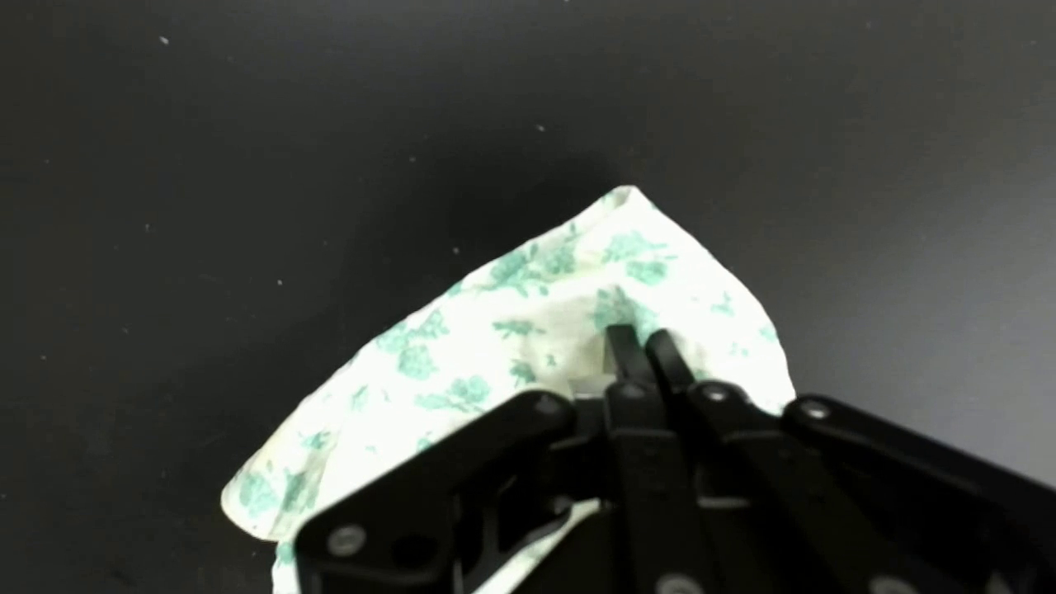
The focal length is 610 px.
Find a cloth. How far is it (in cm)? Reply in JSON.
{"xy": [504, 339], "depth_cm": 18.4}
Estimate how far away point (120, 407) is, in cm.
20.7
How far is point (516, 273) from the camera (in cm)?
18.7
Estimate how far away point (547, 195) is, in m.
0.187
